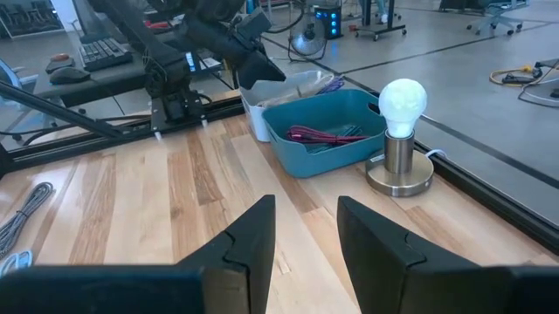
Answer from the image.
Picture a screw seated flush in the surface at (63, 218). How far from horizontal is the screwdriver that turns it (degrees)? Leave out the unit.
90
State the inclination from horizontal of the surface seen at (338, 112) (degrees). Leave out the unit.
82
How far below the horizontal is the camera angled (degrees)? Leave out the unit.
34
